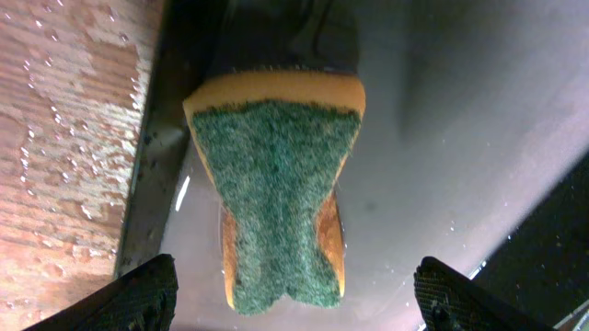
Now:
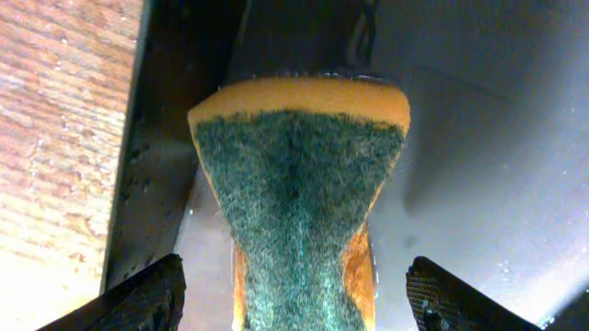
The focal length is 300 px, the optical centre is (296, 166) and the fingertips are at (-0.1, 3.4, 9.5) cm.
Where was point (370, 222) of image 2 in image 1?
[337, 188]
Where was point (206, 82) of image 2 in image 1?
[194, 74]
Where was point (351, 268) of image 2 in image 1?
[323, 228]
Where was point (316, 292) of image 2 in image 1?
[295, 249]
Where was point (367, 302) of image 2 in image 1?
[337, 257]
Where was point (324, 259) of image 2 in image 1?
[301, 220]
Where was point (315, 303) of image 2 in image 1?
[294, 260]
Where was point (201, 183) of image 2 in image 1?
[190, 161]
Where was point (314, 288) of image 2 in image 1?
[293, 245]
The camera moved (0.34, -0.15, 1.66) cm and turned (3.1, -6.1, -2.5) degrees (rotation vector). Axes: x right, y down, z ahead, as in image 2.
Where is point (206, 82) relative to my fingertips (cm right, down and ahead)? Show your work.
Match in image 1: (194, 74)
Lens distortion: small
With the camera's turn undone = (194, 74) rotated by (-3.1, 6.1, 2.5) degrees = (233, 90)
Parallax in x = 233 - 206 = 27 px
Pixels from centre = 233 - 296 = -63 px
Depth = (focal length * move right - pixels from centre * move ahead) / parallax = (300 * 0.34 - (-63) * 1.66) / 27 = (102 - (-104.58)) / 27 = 206.58 / 27 = 7.7 cm
Right of the camera = (x - centre x) * depth / focal length = (206 - 296) * 7.7 / 300 = -2.3 cm
Down from the camera = (y - centre y) * depth / focal length = (82 - 166) * 7.7 / 300 = -2.2 cm
From the fingertips = (right, down, depth) - fingertips = (-2.3, -2.2, 7.7) - (-0.1, 3.4, 9.5) = (-2.2, -5.6, -1.8) cm
If I closed now, would that point be between the fingertips? no
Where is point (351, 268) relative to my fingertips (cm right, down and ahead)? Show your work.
Match in image 1: (323, 228)
Lens distortion: small
With the camera's turn undone = (323, 228) rotated by (-3.1, 6.1, 2.5) degrees = (353, 248)
Parallax in y = 248 - 268 = -20 px
Pixels from centre = 248 - 166 = 82 px
Depth = (focal length * move down - pixels from centre * move ahead) / parallax = (300 * (-0.15) - 82 * 1.66) / (-20) = (-45 - 136.12) / (-20) = -181.12 / (-20) = 9.1 cm
Right of the camera = (x - centre x) * depth / focal length = (351 - 296) * 9.1 / 300 = 1.7 cm
Down from the camera = (y - centre y) * depth / focal length = (268 - 166) * 9.1 / 300 = 3.1 cm
From the fingertips = (right, down, depth) - fingertips = (1.7, 3.1, 9.1) - (-0.1, 3.4, 9.5) = (1.8, -0.3, -0.4) cm
If I closed now, would that point be between the fingertips? yes
